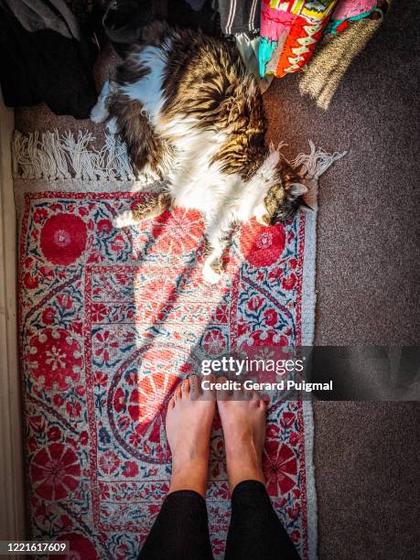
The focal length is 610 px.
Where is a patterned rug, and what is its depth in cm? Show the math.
Location: (143, 346)
Endpoints: (88, 137), (216, 554)
Size in the image = sqrt((216 - 88)**2 + (554 - 137)**2) = 436 px
Real size ~ 85.0 cm
Distance = focal length * real size / size in the image = 610 * 85.0 / 436 = 118.9 cm
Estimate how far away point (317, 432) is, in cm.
121.1
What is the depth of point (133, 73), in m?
1.100
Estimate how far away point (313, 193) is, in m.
1.211
